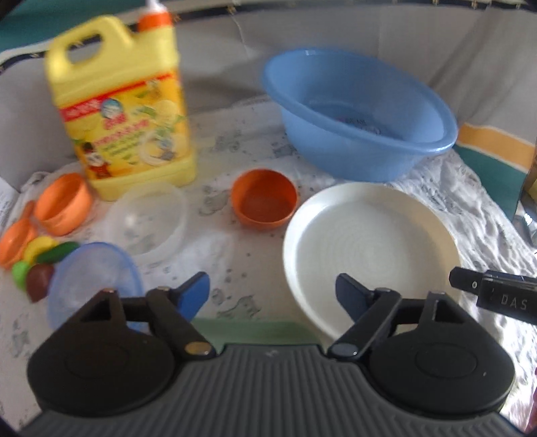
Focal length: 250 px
The round white plate @ column 372, row 232 lies at a distance from the small dark orange bowl @ column 263, row 196 of about 12 centimetres.
Edge to edge, the small dark orange bowl @ column 263, row 196 spans 7 centimetres.
The yellow detergent jug sits 20 centimetres from the camera.
